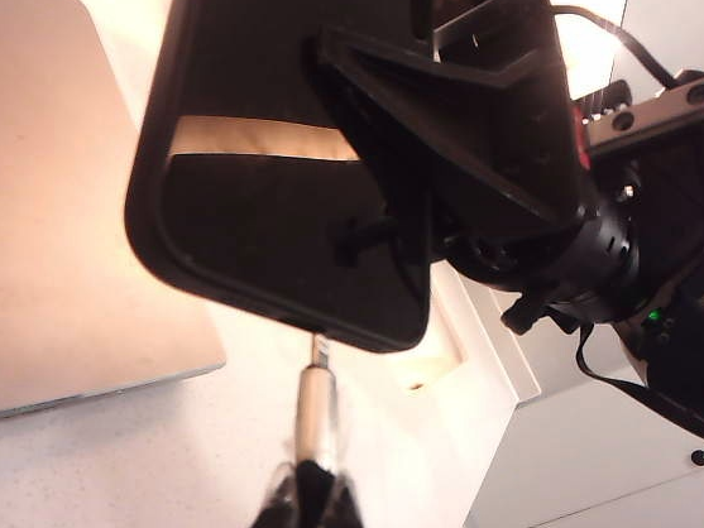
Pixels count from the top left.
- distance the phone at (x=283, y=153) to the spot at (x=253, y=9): 3.2 cm
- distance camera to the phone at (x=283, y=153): 12.7 cm
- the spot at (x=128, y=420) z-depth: 25.2 cm
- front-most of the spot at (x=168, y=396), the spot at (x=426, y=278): the spot at (x=426, y=278)
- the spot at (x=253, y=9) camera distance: 12.7 cm
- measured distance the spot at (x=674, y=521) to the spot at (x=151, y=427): 231.9 cm
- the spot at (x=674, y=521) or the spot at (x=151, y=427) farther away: the spot at (x=674, y=521)
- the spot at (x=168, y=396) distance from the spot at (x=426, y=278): 17.5 cm
